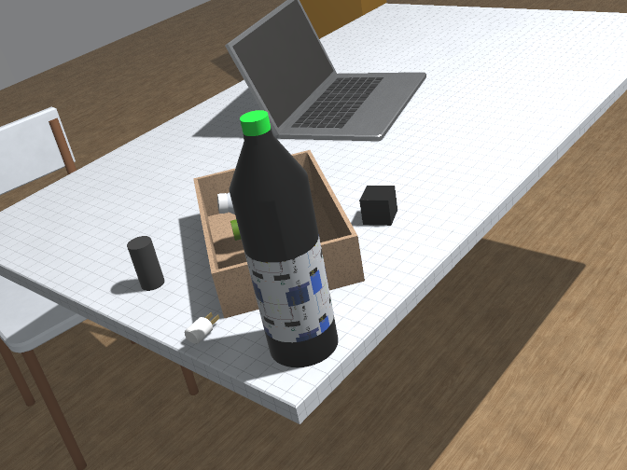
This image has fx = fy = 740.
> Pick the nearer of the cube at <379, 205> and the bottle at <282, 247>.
The bottle
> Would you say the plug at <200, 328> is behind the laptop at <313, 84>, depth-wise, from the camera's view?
No
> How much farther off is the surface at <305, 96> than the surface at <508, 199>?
Around 1.4 ft
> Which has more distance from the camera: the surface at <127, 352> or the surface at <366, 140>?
The surface at <127, 352>
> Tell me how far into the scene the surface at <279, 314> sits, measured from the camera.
Around 2.8 ft
